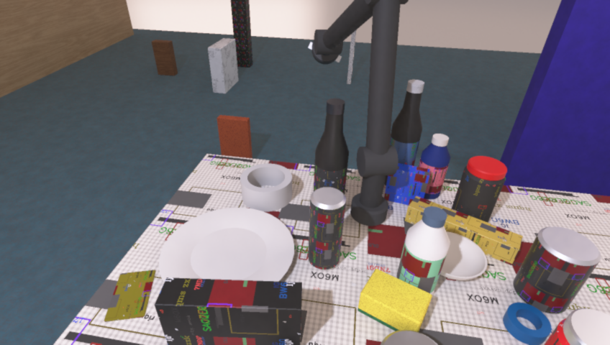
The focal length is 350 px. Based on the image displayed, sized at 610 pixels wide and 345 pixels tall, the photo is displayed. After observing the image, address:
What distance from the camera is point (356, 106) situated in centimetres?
275.8

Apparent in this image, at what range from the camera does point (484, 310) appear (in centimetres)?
51.3

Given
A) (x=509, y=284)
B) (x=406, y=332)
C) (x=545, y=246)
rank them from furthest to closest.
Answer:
(x=509, y=284)
(x=545, y=246)
(x=406, y=332)

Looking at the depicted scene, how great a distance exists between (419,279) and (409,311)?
5.4cm

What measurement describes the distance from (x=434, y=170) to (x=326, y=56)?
40.0 centimetres

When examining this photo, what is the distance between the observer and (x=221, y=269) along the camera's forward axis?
0.561 meters

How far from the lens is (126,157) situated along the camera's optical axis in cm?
202.7

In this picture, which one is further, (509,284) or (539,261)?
(509,284)

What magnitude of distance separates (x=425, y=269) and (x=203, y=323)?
301 mm

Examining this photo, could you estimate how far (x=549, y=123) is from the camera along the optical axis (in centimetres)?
165.3

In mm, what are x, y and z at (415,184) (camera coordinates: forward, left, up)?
(687, -217, -23)

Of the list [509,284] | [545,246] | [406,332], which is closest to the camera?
[406,332]

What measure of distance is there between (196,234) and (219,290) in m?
0.215

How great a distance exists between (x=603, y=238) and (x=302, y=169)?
0.601 m

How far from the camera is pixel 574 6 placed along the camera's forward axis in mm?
1391

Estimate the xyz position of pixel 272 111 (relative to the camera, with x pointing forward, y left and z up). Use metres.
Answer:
(2.625, 0.241, 0.457)

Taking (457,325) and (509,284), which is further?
(509,284)

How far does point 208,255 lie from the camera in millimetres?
585

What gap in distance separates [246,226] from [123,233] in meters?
1.098

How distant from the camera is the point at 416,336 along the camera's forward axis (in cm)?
43.9

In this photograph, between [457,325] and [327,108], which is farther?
[327,108]

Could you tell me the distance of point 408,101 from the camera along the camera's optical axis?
0.672 m

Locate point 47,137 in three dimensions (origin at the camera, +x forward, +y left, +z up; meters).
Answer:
(2.202, 1.623, 0.220)
